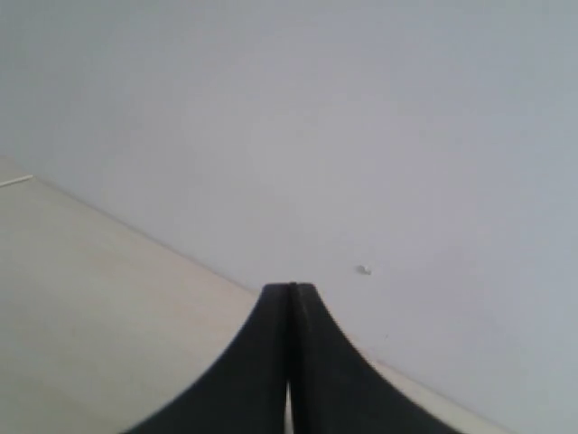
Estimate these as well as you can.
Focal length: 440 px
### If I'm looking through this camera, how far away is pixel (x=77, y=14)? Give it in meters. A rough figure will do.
0.61 meters

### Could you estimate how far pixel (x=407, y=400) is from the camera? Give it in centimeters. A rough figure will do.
7 centimeters

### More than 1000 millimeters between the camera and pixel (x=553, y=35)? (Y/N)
N

